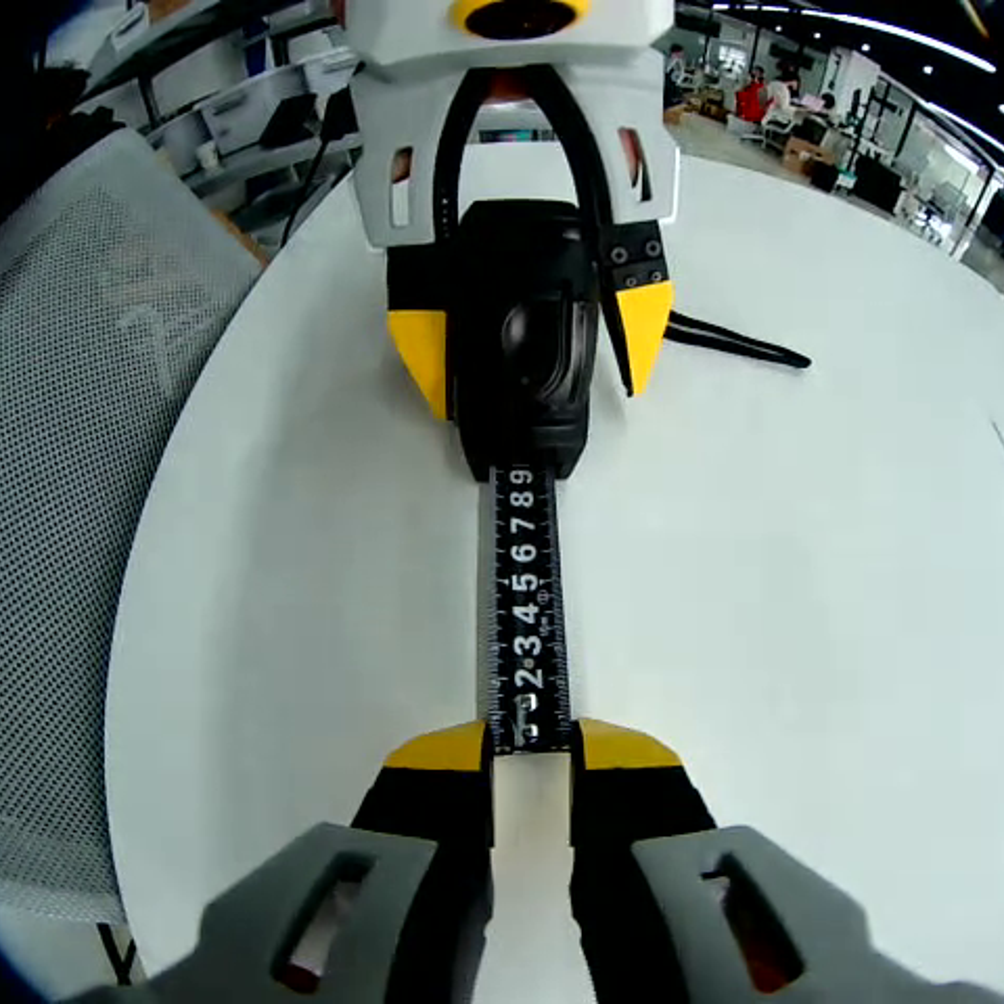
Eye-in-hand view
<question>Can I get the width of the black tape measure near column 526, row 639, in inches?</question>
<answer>0.8 in or so.</answer>
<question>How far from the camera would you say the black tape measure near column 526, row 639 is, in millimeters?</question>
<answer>About 128 mm from the camera.</answer>
